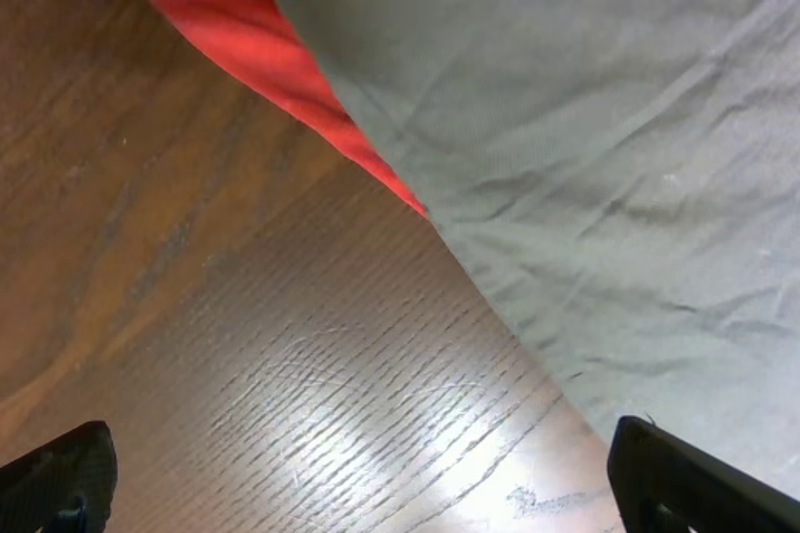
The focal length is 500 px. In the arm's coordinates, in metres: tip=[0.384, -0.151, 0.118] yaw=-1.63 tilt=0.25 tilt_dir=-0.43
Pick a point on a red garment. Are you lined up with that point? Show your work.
Red garment: pixel (241, 31)
Spot straight below the gripper: (332, 301)
Error right in the picture ≈ -0.034 m
Error up in the picture ≈ 0.105 m
Picture right, in the arm's axes = (cos(yaw), sin(yaw)) = (cos(-1.63), sin(-1.63)) = (-0.059, -0.998)
Picture up, in the arm's axes = (-sin(yaw), cos(yaw)) = (0.998, -0.059)
Move = error right * picture right + error up * picture up = -0.034 * (-0.059, -0.998) + 0.105 * (0.998, -0.059) = (0.107, 0.028) m
Goal = tip + move = (0.384, -0.151) + (0.107, 0.028) = (0.491, -0.123) m
Length of the move = sqrt(0.107^2 + 0.028^2) = 0.111 m
Lined up (within 0.02 m)? 0.111 >= 0.02, so no
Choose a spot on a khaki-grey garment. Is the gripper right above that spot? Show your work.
Khaki-grey garment: pixel (616, 137)
Spot straight below the gripper: (332, 301)
Error right in the picture ≈ 0.108 m
Error up in the picture ≈ 0.070 m
Picture right, in the arm's axes = (cos(yaw), sin(yaw)) = (cos(-1.63), sin(-1.63)) = (-0.059, -0.998)
Picture up, in the arm's axes = (-sin(yaw), cos(yaw)) = (0.998, -0.059)
Move = error right * picture right + error up * picture up = 0.108 * (-0.059, -0.998) + 0.070 * (0.998, -0.059) = (0.063, -0.112) m
Goal = tip + move = (0.384, -0.151) + (0.063, -0.112) = (0.447, -0.263) m
Length of the move = sqrt(0.063^2 + (-0.112)^2) = 0.129 m
Lined up (within 0.02 m)? 0.129 >= 0.02, so no
